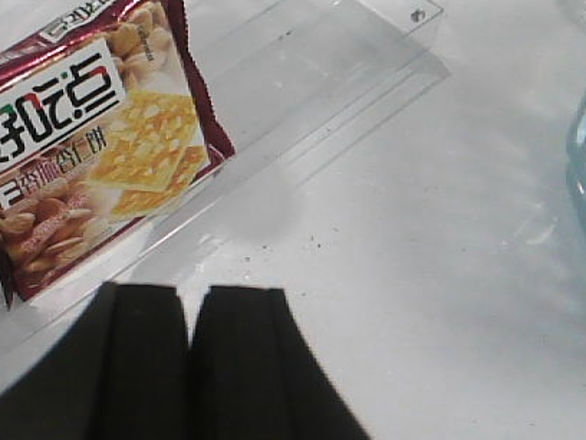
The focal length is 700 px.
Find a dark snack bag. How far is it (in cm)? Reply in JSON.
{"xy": [75, 135], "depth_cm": 33.1}
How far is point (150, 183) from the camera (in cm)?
37.5
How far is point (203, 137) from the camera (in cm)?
38.4
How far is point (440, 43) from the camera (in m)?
0.48
